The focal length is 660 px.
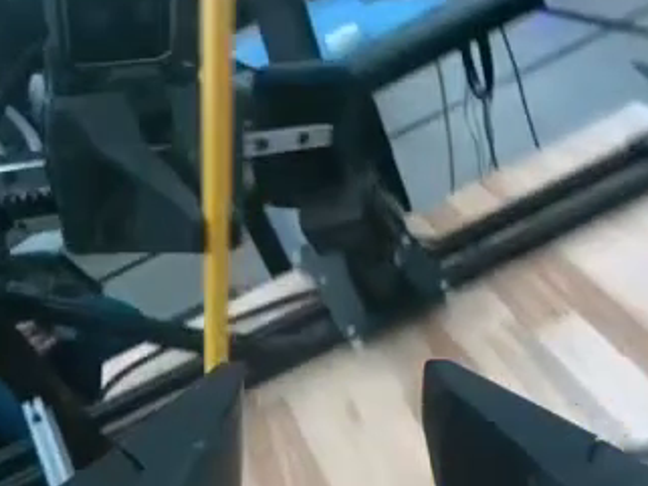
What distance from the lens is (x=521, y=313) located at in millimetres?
639

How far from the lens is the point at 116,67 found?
0.842ft

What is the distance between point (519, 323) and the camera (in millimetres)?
628

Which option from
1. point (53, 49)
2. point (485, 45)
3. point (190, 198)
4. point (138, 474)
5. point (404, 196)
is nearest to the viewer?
point (138, 474)

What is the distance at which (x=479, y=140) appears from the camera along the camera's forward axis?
5.338ft

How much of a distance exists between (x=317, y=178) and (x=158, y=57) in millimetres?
88

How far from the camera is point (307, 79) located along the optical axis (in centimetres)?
27.8

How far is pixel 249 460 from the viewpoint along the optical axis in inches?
23.79

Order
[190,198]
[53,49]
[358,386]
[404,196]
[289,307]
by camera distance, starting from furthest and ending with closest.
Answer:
[404,196]
[289,307]
[358,386]
[53,49]
[190,198]

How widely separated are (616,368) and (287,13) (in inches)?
15.84

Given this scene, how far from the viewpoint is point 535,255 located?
703mm

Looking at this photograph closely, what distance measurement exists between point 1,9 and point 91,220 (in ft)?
0.385

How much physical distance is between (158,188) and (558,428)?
0.513 ft

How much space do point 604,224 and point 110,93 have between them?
59.9 cm

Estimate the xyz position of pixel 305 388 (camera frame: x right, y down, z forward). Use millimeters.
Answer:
(-20, 148, 659)

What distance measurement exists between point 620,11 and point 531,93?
32.95 inches

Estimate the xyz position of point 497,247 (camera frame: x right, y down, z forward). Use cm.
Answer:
(18.2, 0.5, 71.3)

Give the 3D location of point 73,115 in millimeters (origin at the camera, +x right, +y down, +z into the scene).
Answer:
(-86, -44, 221)

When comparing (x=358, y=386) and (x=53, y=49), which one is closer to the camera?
(x=53, y=49)

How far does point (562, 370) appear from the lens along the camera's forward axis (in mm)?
565

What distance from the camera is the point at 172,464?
0.222 feet

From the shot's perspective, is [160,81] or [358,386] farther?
[358,386]

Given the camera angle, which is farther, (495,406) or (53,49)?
(53,49)
